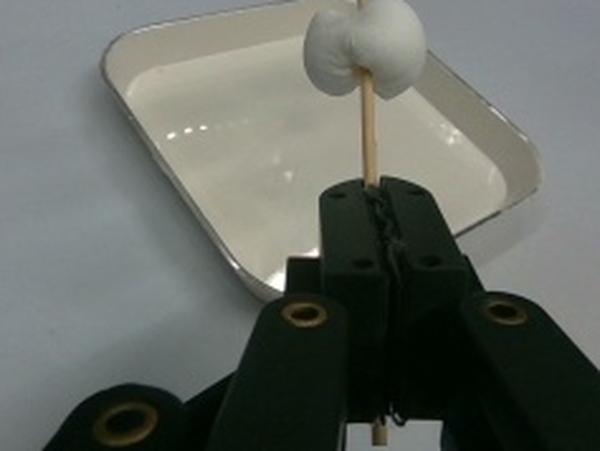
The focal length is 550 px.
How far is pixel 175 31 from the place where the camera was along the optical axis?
0.790 ft

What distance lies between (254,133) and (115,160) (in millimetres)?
58

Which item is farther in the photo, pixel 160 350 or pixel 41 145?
pixel 41 145

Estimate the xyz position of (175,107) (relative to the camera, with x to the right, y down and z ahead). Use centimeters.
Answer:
(-5.2, -5.0, 23.1)

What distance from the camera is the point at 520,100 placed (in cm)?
29.3

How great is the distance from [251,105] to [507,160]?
0.12 meters

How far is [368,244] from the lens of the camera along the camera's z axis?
0.09 meters

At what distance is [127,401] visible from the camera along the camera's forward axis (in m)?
0.06

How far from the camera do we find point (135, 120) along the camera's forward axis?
20.0 cm

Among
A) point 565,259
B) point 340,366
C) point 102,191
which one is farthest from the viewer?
point 565,259

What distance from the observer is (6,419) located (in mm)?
149

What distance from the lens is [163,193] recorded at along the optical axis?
0.20 m

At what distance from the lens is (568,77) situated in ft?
1.04

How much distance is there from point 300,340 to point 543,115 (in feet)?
0.88

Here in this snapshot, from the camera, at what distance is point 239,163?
220mm

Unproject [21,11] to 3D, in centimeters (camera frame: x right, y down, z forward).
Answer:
(-12.9, -9.9, 25.3)

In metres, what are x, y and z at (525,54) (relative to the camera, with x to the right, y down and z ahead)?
(0.137, -0.104, 0.324)

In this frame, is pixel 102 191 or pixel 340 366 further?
pixel 102 191

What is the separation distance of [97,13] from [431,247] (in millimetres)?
240

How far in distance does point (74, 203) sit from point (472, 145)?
173mm

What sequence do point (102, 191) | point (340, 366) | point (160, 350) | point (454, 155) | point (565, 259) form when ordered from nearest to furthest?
1. point (340, 366)
2. point (160, 350)
3. point (102, 191)
4. point (565, 259)
5. point (454, 155)

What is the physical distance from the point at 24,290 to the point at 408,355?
0.448 ft

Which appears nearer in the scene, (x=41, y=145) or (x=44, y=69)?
(x=41, y=145)
